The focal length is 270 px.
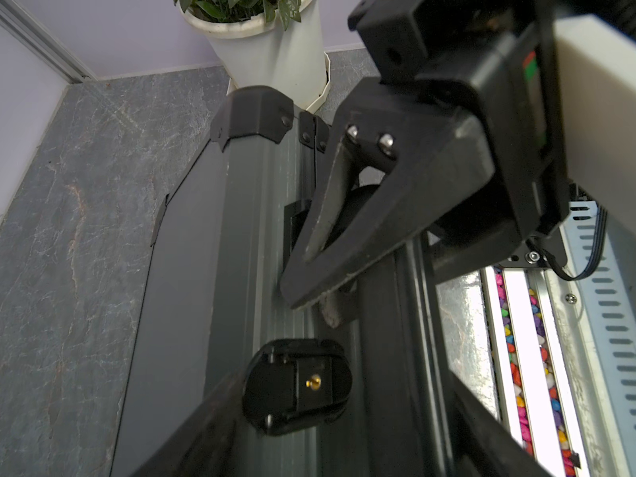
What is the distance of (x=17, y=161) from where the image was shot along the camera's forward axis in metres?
0.50

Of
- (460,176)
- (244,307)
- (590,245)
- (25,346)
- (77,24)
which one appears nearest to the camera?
(460,176)

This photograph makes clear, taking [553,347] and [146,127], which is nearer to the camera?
[553,347]

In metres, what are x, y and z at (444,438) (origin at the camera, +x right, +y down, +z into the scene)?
(0.032, 0.047, 0.066)

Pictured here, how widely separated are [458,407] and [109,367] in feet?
1.32

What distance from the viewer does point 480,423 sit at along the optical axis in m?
0.07

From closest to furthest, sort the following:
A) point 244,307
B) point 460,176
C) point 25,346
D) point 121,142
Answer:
point 460,176, point 244,307, point 25,346, point 121,142

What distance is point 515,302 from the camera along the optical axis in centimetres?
26.7

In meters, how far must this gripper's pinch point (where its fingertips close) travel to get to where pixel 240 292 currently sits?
0.05

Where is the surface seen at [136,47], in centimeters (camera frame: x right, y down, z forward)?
(-33.7, -33.4, 51.4)

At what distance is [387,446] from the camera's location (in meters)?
0.07

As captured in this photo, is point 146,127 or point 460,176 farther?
point 146,127

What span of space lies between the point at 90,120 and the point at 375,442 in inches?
25.59

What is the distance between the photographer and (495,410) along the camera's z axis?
0.790 ft

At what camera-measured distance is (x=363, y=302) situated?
0.09 metres

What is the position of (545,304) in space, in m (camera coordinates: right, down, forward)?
(0.233, 0.063, 0.261)

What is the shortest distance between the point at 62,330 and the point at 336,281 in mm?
445

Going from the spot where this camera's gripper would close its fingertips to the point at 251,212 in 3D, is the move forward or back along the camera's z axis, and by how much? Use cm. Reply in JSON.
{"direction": "forward", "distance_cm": 2.3}

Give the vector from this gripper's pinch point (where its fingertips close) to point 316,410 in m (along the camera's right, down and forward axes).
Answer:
(-0.006, 0.009, 0.003)

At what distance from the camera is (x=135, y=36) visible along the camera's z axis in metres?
0.50

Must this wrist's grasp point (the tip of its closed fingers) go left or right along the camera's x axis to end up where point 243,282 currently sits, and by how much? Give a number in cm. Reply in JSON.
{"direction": "left", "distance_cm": 3.6}

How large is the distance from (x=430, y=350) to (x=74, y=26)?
0.74m

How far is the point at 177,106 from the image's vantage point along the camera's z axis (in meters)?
0.47

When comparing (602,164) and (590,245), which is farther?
(590,245)

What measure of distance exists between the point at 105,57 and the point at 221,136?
1.984ft

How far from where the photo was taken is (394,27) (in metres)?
0.07

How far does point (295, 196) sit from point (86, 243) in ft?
1.40
